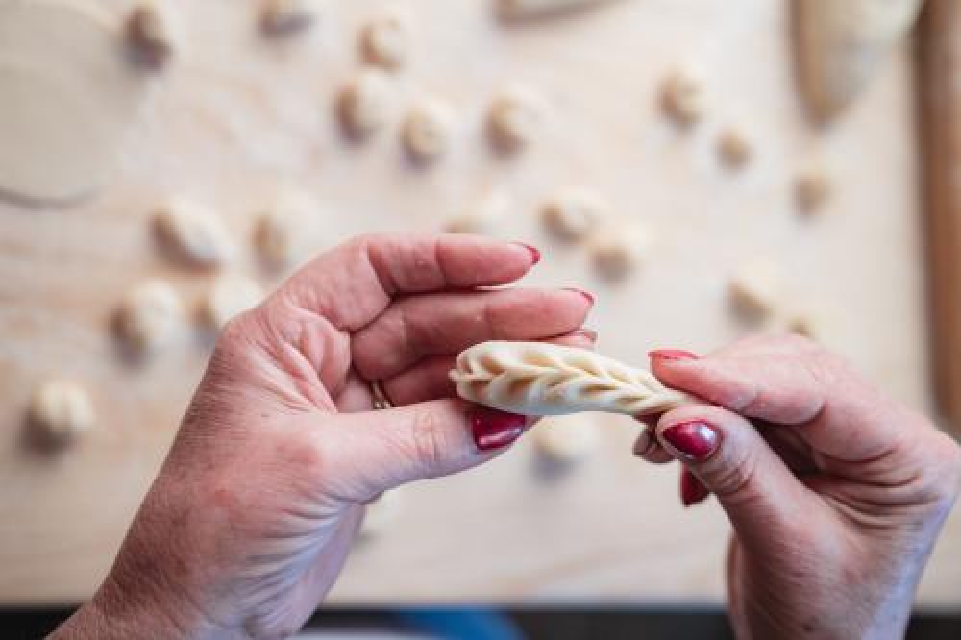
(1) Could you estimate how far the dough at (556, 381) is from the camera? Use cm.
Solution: Approximately 39.9 cm.
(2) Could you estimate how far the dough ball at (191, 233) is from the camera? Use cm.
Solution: Approximately 56.2 cm.
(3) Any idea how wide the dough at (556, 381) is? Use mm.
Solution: Somewhere near 20 mm.
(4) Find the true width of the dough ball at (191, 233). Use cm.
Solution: I'd put it at 2.5 cm.
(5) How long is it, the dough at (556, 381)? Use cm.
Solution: It's about 6.8 cm long.
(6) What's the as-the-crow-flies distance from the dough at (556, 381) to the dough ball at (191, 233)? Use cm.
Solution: roughly 22.2 cm
